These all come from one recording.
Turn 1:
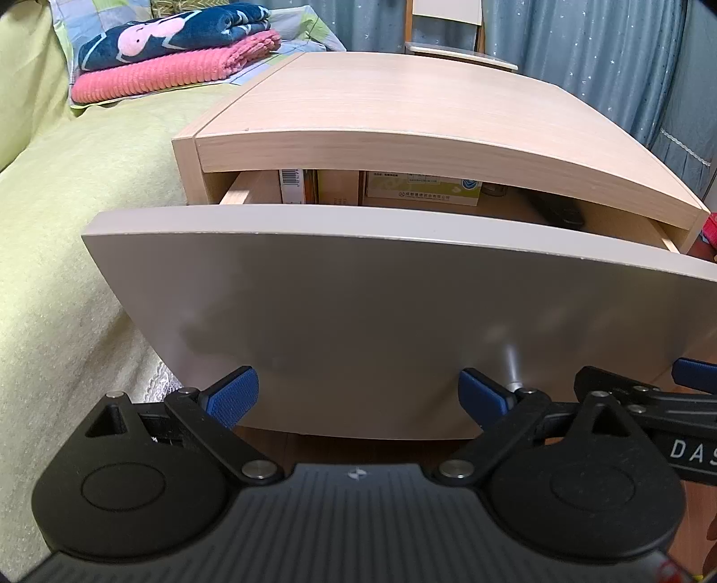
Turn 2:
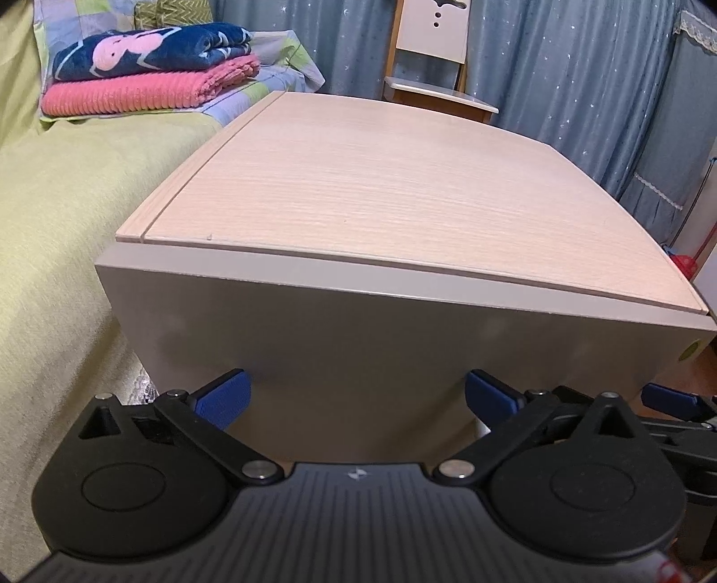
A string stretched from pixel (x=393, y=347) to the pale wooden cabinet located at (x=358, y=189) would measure 0.086 m.
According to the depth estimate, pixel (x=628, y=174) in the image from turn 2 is 1.421 m from the camera.
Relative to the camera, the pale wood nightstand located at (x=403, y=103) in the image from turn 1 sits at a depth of 0.196 m.
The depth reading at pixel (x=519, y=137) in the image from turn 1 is 0.171 m.
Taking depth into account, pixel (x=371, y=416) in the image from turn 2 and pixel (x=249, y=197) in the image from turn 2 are 0.124 m apart.
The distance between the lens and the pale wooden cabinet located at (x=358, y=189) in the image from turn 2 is 0.169 m.
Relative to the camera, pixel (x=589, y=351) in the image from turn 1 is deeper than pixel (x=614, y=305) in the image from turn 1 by 0.023 m.
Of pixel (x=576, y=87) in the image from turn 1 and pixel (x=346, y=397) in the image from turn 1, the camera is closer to pixel (x=346, y=397) in the image from turn 1.
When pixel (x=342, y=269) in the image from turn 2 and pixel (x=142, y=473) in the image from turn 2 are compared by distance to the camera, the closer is pixel (x=142, y=473) in the image from turn 2.
